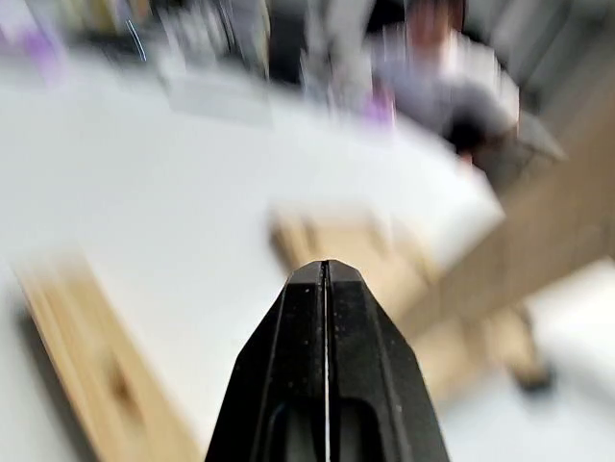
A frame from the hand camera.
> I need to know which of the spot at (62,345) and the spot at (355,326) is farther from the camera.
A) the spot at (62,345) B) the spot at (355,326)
A
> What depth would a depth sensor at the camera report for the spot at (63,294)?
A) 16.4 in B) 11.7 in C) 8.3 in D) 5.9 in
D
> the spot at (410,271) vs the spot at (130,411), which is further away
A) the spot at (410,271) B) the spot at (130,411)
A
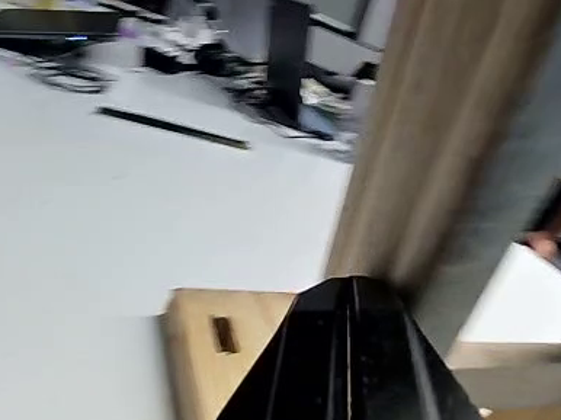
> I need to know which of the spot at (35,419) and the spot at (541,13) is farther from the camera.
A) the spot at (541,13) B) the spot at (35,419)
B
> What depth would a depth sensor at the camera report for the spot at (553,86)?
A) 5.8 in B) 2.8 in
B
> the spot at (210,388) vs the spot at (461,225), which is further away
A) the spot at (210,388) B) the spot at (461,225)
A
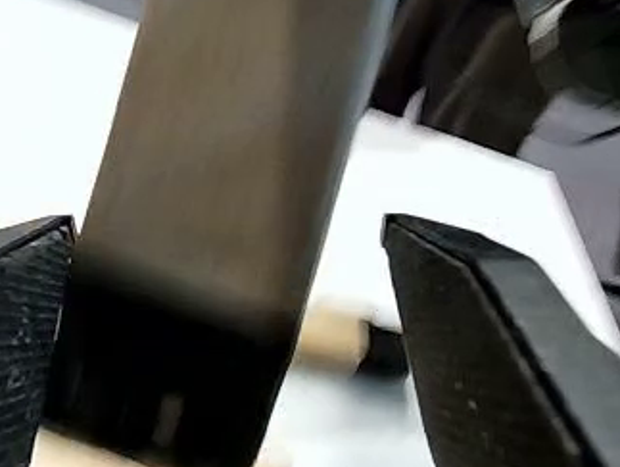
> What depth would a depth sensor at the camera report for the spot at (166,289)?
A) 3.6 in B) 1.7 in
A
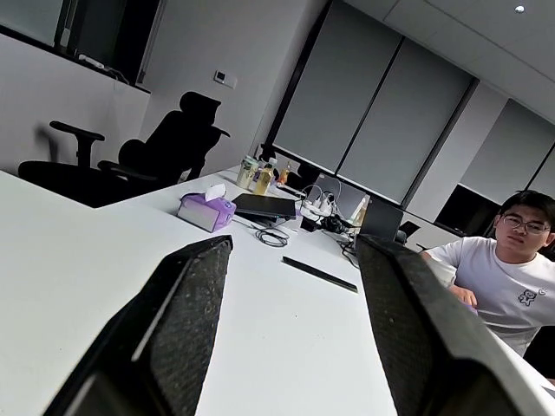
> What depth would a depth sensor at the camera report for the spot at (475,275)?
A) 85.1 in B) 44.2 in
B
